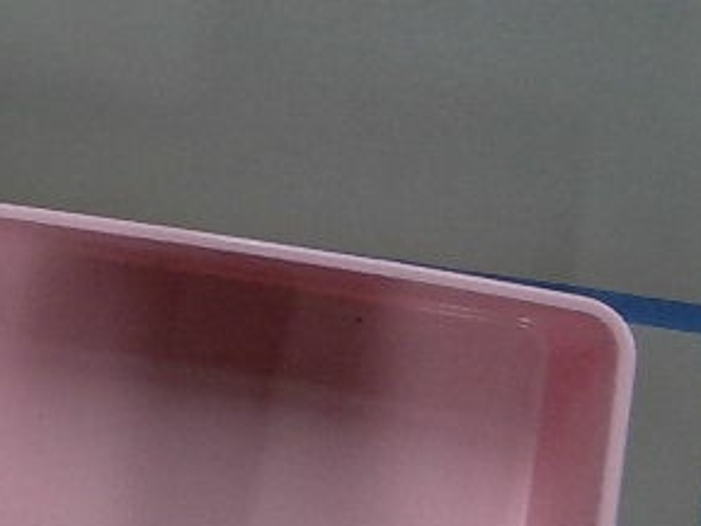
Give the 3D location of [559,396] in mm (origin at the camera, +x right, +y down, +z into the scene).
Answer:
(71, 45, 394)

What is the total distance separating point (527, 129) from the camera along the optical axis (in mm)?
411

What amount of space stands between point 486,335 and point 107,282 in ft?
0.459

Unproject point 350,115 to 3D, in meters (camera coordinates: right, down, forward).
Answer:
(0.000, -0.055, 0.415)

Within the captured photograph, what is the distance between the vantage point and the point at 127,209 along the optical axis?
16.45 inches

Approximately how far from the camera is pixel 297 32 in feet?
1.366

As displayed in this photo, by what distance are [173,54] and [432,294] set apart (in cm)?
14.0

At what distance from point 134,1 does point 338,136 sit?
0.095m

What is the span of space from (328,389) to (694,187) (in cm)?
15.0

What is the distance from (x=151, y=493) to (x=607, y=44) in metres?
0.233

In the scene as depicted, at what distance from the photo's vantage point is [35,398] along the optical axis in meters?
0.416

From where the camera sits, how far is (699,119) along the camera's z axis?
40.9 centimetres

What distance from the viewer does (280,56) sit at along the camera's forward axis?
1.367ft

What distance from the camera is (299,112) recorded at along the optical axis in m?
0.416

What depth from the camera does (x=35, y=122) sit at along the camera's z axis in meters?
0.420

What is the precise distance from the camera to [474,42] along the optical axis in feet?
1.356

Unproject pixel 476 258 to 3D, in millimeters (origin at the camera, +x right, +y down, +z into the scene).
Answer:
(46, -2, 411)

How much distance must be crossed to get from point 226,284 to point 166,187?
4.3cm
